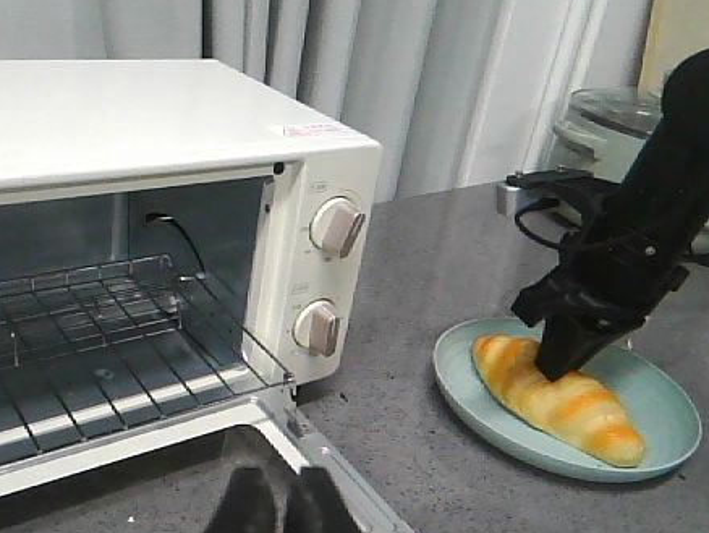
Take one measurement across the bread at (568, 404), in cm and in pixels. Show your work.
Real size ~ 15.0 cm
Edge pixels: (473, 343), (643, 452)
Size in pixels = sqrt((643 - 473)**2 + (452 - 343)**2) = 202 px
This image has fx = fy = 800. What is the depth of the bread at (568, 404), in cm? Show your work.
Distance = focal length * real size / size in pixels = 800 * 15.0 / 202 = 59.4 cm
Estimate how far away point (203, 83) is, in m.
0.555
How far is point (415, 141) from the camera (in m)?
0.967
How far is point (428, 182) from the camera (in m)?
1.012
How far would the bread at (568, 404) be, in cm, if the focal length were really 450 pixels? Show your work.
Distance = focal length * real size / size in pixels = 450 * 15.0 / 202 = 33.4 cm
